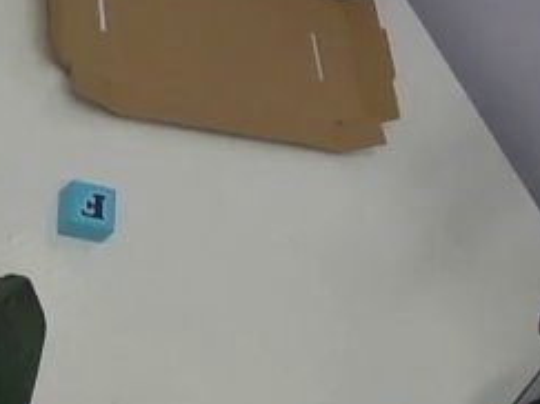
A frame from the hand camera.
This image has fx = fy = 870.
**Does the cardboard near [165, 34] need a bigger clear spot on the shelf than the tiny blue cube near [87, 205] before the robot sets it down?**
yes

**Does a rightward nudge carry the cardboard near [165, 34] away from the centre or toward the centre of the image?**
toward the centre

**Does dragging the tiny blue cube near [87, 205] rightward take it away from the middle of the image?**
no

